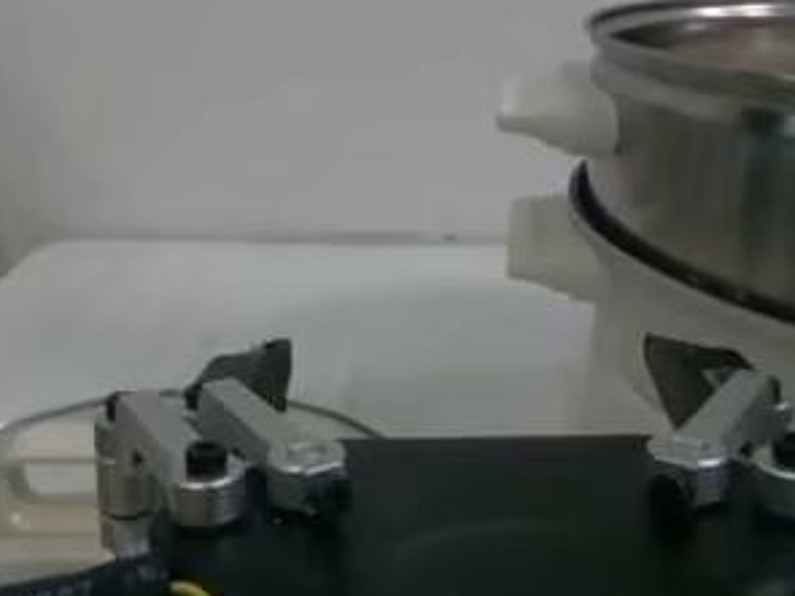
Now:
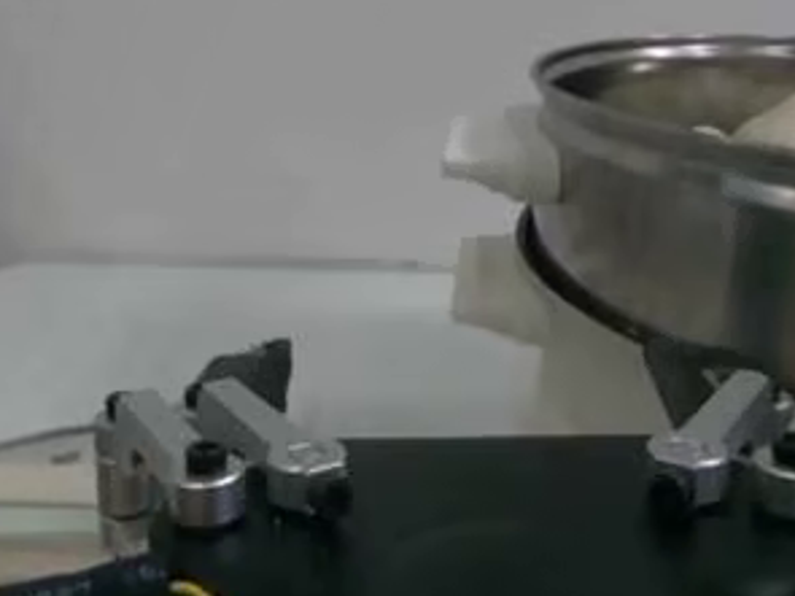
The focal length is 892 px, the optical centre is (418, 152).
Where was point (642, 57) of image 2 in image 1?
[696, 17]
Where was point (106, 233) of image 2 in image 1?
[149, 208]
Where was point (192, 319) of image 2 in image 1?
[236, 291]
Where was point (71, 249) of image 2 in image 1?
[115, 225]
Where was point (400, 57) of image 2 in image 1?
[439, 28]
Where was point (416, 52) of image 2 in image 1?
[456, 22]
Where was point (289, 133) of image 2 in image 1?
[329, 106]
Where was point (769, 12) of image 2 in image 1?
out of view
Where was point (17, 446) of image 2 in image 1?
[69, 412]
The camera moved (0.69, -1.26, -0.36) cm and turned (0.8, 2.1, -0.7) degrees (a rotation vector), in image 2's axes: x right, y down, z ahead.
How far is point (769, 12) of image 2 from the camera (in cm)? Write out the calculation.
Same point in image 1: out of view, so can't triangulate
Depth: about 68.4 cm
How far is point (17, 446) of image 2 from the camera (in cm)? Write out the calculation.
Same point in image 1: (69, 412)
Lens distortion: small
Corrected for the turn = (69, 412) rotated by (-0.8, -2.1, 0.7) degrees = (26, 425)
Shift in y = 425 - 446 = -21 px
Pixels from centre = 425 - 152 = 273 px
Depth = (focal length * move down - pixels from centre * move ahead) / shift = (892 * (-1.26) - 273 * (-0.36)) / (-21) = (-1123.92 - (-98.28)) / (-21) = -1025.64 / (-21) = 48.8 cm
